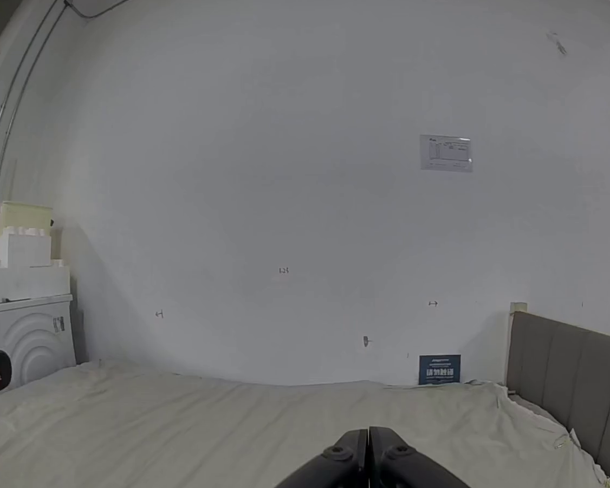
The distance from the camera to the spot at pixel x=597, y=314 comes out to ninety-four centimetres.
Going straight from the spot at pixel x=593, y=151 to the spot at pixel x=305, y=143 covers one hundred thirty-nine centimetres.
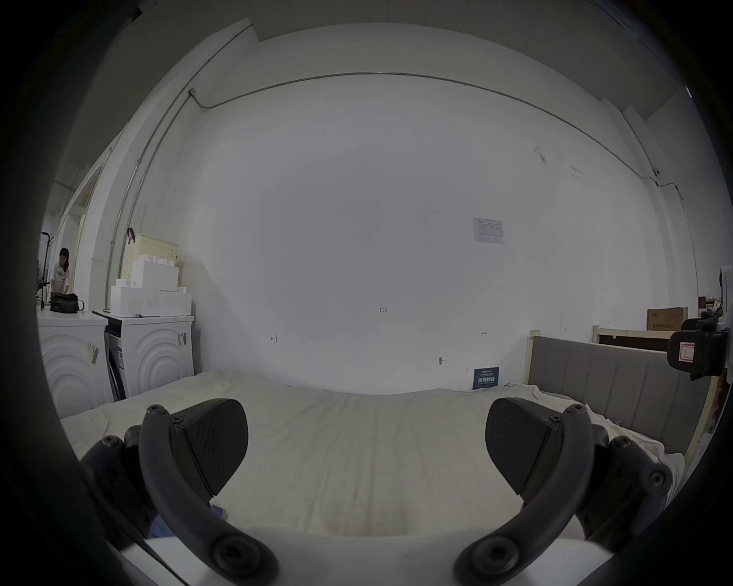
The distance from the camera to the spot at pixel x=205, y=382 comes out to eighty-eight centimetres.
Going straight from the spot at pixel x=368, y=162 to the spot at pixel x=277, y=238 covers seventy-seven centimetres.
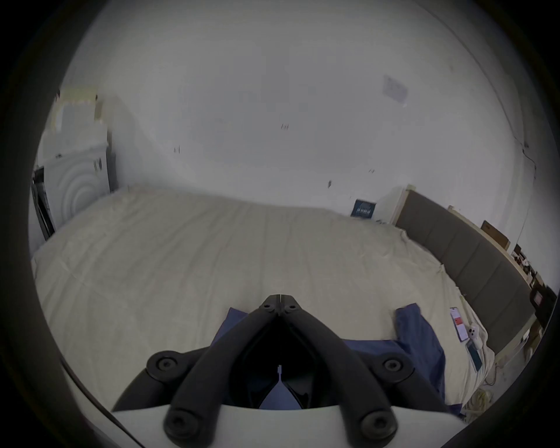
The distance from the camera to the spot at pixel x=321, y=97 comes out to seventy-two centimetres.
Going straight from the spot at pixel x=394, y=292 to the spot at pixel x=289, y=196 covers seventy-six centimetres.
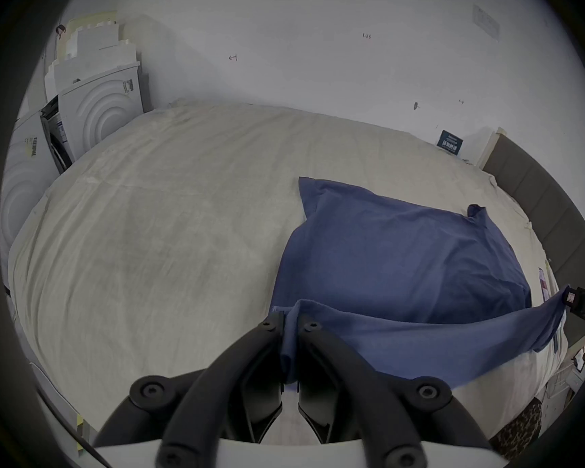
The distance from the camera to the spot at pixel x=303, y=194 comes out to thirty-two centimetres.
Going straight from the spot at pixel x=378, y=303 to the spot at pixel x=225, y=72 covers one hundred sixteen centimetres.
